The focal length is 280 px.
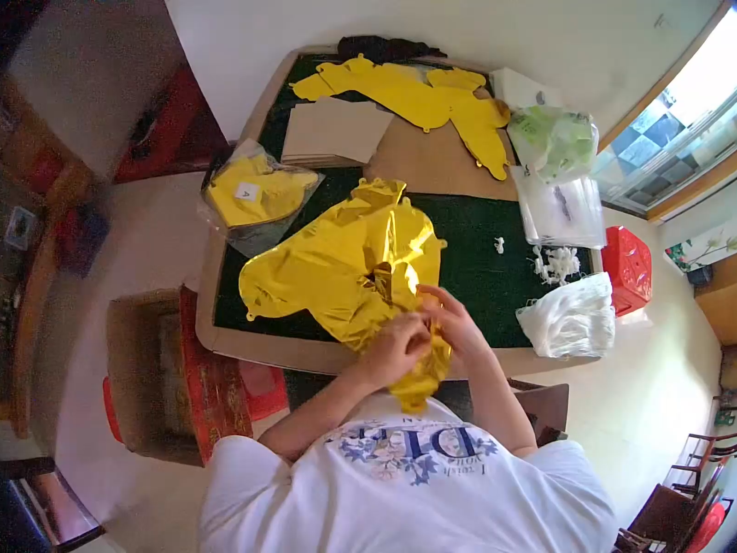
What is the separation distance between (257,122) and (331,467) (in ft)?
2.472

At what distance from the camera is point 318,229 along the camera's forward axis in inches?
20.10

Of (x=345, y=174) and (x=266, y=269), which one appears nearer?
(x=266, y=269)

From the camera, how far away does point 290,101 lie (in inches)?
24.42

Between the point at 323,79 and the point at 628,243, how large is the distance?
1.363 meters

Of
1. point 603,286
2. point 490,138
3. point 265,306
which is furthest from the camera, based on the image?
point 490,138

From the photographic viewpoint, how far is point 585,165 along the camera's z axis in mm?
528

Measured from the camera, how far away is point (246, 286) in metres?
0.453

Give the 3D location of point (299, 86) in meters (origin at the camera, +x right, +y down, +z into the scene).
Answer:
(-0.201, -0.521, 0.637)

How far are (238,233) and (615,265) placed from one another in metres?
1.300

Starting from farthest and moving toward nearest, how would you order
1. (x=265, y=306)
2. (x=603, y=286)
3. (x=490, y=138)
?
(x=490, y=138) → (x=603, y=286) → (x=265, y=306)

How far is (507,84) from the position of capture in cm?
66.6

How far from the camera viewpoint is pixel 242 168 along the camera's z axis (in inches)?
21.70

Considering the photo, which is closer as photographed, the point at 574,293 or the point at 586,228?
the point at 574,293

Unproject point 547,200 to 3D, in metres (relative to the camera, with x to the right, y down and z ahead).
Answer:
(0.436, -0.186, 0.575)

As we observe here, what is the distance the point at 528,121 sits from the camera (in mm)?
592

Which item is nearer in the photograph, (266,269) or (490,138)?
(266,269)

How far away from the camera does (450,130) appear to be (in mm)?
622

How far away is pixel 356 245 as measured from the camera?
481mm

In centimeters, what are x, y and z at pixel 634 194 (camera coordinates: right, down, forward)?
(231.4, -72.7, 156.7)

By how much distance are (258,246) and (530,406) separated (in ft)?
3.117

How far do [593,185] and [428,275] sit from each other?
597 millimetres

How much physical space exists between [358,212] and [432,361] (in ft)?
0.959
